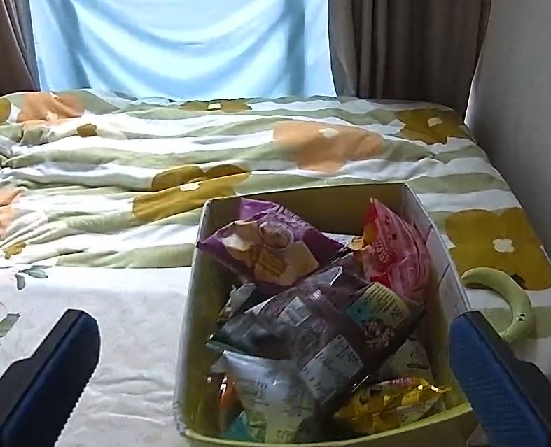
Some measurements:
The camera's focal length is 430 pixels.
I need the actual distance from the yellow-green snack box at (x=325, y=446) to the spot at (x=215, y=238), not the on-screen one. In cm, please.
23.0 centimetres
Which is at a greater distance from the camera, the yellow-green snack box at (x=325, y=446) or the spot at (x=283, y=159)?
I'd go with the spot at (x=283, y=159).
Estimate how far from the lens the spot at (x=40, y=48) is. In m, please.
Around 1.520 metres.
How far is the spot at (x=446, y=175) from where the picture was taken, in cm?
Looks like 104.0 centimetres.
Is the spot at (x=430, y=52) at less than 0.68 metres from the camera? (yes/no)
no
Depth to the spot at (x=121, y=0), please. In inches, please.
Depth: 56.9 inches.
